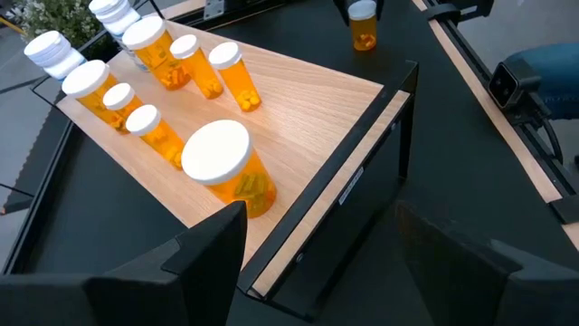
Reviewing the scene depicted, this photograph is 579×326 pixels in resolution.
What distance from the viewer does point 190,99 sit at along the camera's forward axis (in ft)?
1.057

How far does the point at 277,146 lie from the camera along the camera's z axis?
0.834 feet

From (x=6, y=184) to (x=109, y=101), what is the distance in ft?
8.473

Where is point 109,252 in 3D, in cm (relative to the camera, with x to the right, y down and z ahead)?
(-26.5, 12.6, 42.3)

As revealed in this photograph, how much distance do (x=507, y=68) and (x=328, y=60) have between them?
269 millimetres

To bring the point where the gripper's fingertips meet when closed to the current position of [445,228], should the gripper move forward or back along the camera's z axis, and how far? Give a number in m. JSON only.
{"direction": "back", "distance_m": 0.030}

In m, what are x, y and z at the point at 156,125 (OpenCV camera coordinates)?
(-0.105, -0.032, 0.228)

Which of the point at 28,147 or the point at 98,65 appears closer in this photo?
the point at 98,65

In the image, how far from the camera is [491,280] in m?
0.060

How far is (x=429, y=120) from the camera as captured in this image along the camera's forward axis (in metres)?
0.401

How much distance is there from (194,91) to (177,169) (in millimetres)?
106

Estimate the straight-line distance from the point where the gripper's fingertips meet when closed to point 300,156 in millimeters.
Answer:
136

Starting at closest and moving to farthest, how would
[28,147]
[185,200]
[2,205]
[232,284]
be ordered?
[232,284] → [185,200] → [2,205] → [28,147]

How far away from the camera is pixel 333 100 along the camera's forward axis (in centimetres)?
26.6

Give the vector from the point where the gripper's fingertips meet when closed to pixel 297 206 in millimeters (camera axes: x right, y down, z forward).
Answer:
(-7, 6, 73)

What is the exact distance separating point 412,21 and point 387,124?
1.278 ft

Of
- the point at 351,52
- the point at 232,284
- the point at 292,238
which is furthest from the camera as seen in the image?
the point at 351,52

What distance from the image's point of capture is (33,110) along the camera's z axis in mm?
2477

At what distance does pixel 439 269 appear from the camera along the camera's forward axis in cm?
7.8

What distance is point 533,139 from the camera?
1.147 ft

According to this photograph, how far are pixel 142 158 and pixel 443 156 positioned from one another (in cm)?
35.0

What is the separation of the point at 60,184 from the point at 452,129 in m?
0.660

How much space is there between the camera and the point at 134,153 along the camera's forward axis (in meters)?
0.297

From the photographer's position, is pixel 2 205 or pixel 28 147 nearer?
pixel 2 205

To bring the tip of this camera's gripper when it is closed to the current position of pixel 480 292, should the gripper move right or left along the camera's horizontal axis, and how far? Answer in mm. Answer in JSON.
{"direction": "right", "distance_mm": 31}

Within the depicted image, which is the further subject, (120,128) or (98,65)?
(120,128)

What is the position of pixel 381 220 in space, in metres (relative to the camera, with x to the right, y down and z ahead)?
(0.106, 0.065, 0.346)
